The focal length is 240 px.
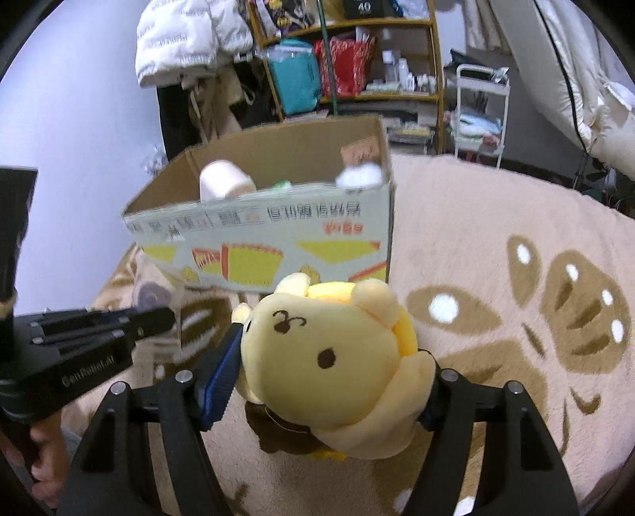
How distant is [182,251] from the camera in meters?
0.199

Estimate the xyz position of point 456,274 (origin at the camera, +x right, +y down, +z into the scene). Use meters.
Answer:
(0.134, 0.011, 0.208)

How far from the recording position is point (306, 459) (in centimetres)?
13.5

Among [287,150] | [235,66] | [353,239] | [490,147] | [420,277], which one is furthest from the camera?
[235,66]

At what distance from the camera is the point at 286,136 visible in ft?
0.791

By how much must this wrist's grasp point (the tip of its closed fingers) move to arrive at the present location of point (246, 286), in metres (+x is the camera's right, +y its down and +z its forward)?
(-0.068, -0.014, 0.098)

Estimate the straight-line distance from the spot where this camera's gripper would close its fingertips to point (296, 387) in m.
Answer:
0.051

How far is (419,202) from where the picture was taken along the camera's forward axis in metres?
0.286

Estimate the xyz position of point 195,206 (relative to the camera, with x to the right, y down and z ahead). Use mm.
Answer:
(-83, -39, 151)

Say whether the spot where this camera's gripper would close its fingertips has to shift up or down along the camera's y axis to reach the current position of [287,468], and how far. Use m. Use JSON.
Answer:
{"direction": "down", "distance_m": 0.113}

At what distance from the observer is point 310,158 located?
0.257m

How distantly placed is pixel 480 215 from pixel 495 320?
0.475 feet

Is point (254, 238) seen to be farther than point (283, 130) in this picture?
No

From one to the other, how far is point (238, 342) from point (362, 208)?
0.317 feet

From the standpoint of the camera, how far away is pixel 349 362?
0.259 ft

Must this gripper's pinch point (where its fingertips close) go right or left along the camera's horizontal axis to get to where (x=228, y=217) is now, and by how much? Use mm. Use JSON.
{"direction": "left", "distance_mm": 61}

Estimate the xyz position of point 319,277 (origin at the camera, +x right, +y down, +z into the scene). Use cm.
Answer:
(0.2, 1.1, 19.5)

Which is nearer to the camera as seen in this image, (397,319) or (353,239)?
(397,319)

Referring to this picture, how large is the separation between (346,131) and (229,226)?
15.7 cm

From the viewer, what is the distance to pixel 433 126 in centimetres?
83.5

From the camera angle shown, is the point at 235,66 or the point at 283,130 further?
the point at 235,66

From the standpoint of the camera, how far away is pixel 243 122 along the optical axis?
959mm

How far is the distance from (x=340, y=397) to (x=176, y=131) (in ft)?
3.621

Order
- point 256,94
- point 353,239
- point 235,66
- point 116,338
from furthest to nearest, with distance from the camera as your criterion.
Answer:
point 256,94, point 235,66, point 353,239, point 116,338

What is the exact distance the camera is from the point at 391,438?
0.070 meters

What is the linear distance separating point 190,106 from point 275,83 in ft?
1.198

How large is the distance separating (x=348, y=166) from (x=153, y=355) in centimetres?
29.1
